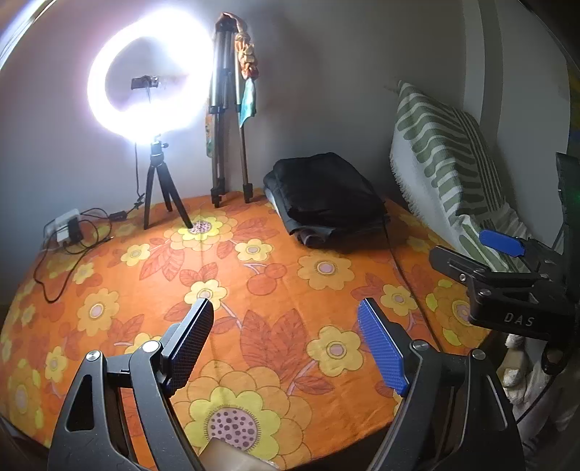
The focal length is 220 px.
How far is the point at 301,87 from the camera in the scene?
533mm

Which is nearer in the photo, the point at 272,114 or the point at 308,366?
the point at 308,366

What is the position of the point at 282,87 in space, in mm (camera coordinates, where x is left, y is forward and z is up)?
(6, 521, 429)

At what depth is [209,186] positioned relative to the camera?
2.031 feet

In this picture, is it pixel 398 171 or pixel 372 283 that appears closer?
pixel 372 283

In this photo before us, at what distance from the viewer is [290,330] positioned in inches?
11.18

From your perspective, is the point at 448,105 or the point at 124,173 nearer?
the point at 124,173

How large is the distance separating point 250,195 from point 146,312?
399 millimetres

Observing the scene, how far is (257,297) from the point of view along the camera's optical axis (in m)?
0.33

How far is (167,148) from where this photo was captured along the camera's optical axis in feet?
1.68

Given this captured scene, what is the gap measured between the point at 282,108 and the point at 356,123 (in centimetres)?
25.9

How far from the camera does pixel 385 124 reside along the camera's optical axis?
66.5 cm

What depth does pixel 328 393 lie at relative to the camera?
209 millimetres

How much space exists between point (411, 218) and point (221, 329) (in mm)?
583

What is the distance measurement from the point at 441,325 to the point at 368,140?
0.64 meters

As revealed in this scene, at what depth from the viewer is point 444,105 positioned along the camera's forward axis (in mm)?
593

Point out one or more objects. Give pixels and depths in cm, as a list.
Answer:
- pants (326,198): 43.8 cm
- orange floral cloth (254,290): 34.2 cm

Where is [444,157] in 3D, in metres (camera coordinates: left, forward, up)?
(-0.491, 0.515, 0.251)
